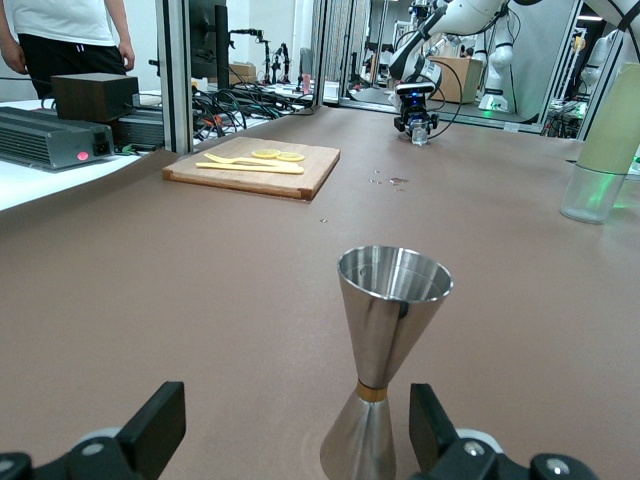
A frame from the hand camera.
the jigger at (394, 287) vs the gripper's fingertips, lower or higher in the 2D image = Higher.
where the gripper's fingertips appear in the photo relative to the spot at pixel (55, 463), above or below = Above.
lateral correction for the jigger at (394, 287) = Right.
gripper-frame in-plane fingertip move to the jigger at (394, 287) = 0.043 metres right / 0.041 metres up.
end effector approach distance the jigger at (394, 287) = 0.017 metres.
